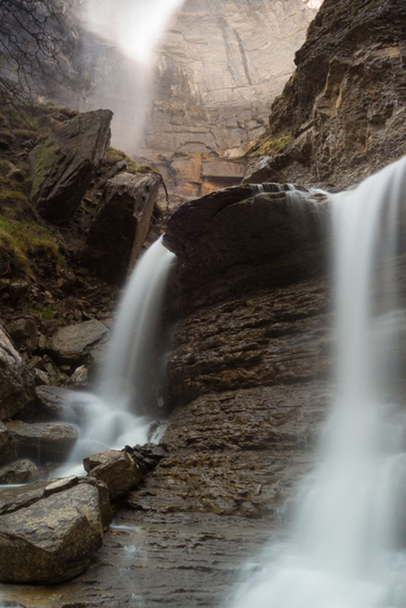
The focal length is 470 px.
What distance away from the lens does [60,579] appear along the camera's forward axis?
4.94 metres

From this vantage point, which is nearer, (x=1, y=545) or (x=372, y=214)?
(x=1, y=545)

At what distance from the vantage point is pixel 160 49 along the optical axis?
41.5 meters

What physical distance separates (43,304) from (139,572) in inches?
298

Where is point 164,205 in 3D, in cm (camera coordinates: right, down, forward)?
(-200, -522, 2396)

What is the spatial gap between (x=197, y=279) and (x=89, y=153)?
6.02 m

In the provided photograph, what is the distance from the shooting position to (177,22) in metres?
44.4

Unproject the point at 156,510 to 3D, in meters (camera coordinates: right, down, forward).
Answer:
(-0.61, 2.55, 6.60)

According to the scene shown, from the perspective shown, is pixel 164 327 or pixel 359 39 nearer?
pixel 164 327

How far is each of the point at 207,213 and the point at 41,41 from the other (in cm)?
898

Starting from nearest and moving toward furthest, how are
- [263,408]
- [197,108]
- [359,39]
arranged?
[263,408] → [359,39] → [197,108]

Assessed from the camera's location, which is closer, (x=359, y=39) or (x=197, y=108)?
(x=359, y=39)

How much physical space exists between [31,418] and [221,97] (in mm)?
36417

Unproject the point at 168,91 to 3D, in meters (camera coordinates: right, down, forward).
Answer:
(-2.99, -18.75, 38.64)

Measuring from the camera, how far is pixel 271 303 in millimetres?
8814

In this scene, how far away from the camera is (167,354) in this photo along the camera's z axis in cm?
1041

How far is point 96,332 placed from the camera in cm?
1173

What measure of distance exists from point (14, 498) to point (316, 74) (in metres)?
15.9

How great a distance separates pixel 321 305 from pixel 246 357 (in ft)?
5.14

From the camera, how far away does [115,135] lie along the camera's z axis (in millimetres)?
33306

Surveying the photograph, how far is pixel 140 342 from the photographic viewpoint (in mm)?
11716

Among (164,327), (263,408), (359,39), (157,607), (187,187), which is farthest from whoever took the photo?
(187,187)

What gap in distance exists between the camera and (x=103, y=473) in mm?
6709
